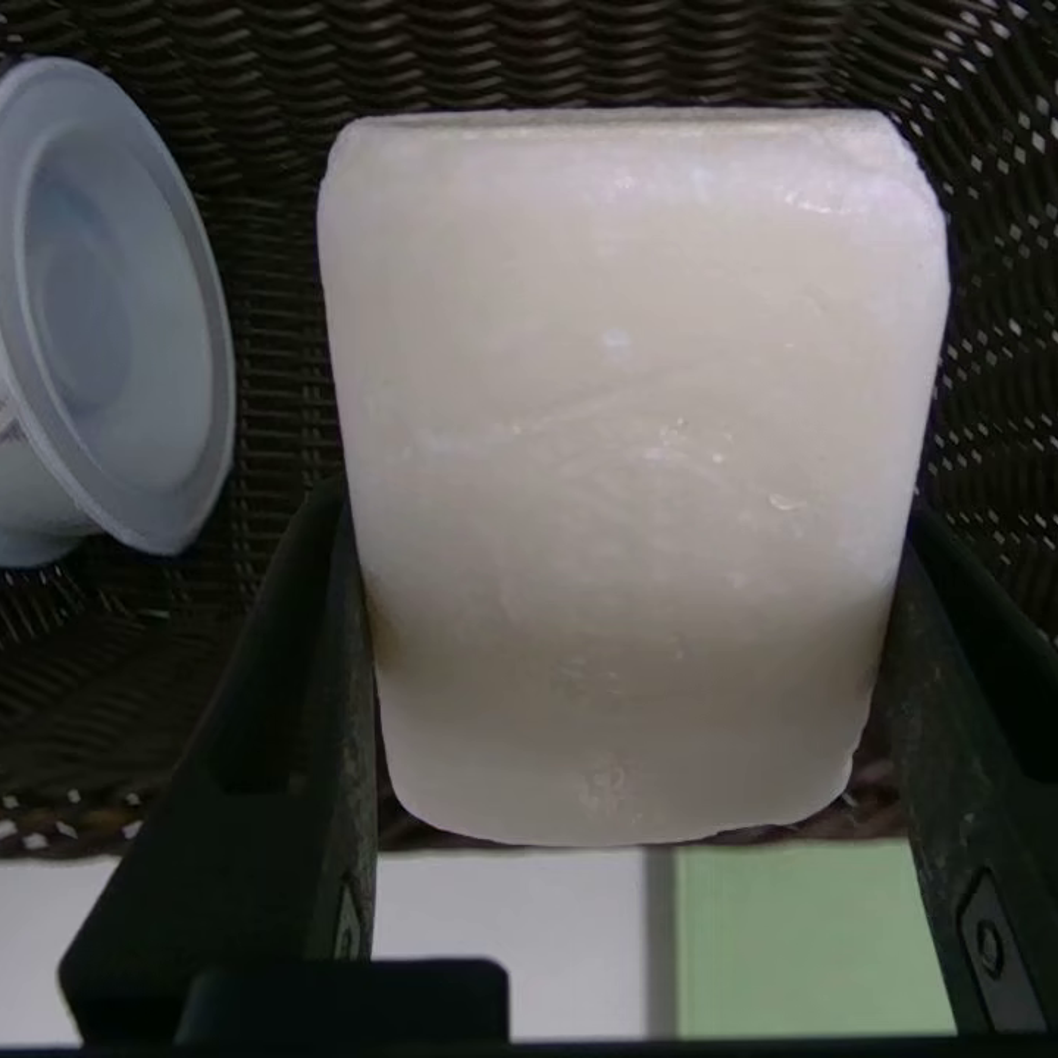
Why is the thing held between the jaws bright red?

It isn't red; the thing between the jaws is a pale, creamy white.

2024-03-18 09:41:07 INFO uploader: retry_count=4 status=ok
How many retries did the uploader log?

4 retries

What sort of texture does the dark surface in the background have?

It has a woven, wicker-like texture with rows of interlaced strands.

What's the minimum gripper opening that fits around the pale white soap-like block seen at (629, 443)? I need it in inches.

About 2.5 inches across.

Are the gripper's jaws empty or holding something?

Holding something

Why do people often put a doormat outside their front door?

It lets people wipe dirt and water off their shoes before coming inside.

